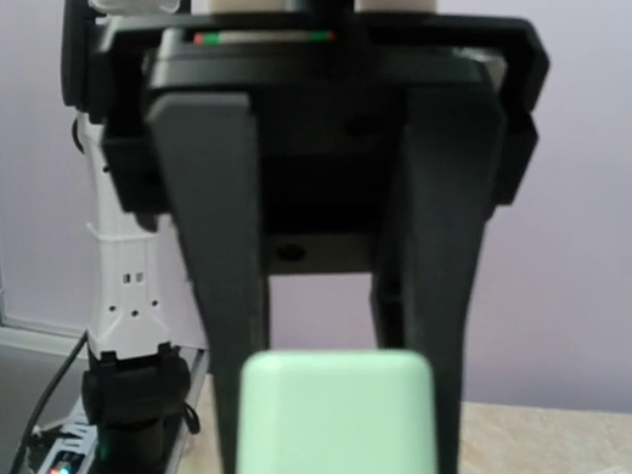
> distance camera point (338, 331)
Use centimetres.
75.6
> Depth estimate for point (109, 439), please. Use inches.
21.0
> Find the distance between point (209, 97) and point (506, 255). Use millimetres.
657
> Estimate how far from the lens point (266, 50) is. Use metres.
0.121
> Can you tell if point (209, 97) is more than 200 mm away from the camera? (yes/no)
No.
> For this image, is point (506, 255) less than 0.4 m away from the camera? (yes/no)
No.
